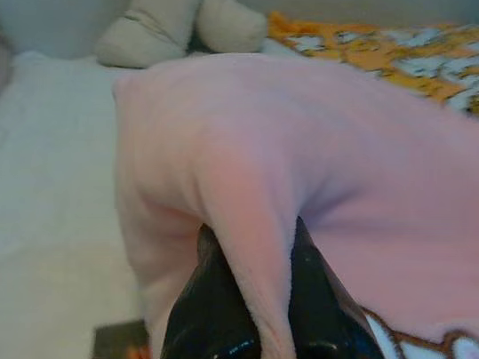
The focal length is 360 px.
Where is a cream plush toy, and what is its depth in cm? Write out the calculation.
Pixel: (151, 35)
Opposite edges: (112, 24), (266, 24)
Size in the image = 266 - 112 = 154 px
Real size: about 42.3 cm
Distance from the camera = focal length * real size / size in the image = 360 * 42.3 / 154 = 98.9 cm
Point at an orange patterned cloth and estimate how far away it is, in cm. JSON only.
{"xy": [453, 65], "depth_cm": 89.7}
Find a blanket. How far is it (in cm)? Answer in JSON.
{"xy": [395, 179], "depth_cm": 12.8}
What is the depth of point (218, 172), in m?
0.072
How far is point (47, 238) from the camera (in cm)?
44.6
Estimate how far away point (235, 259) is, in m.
0.063
